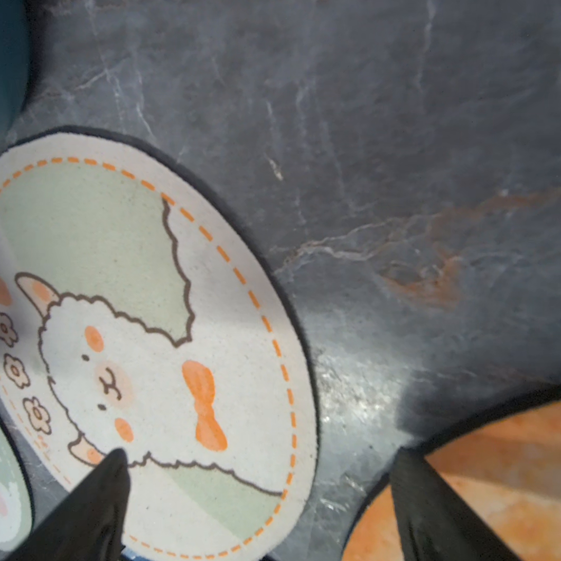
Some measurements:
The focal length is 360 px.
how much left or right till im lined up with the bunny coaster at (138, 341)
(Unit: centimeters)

4.5 to the left

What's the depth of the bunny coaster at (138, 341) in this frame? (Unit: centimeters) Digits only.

13.3

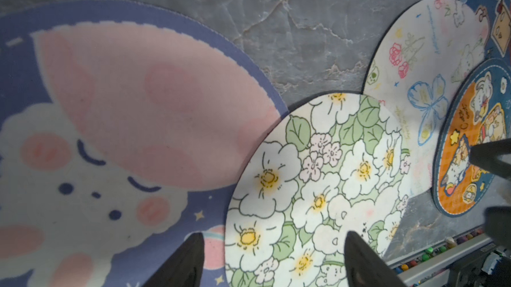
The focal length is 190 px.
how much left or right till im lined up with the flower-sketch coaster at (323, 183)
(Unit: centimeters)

4.3 to the right

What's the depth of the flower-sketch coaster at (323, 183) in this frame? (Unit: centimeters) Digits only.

15.1

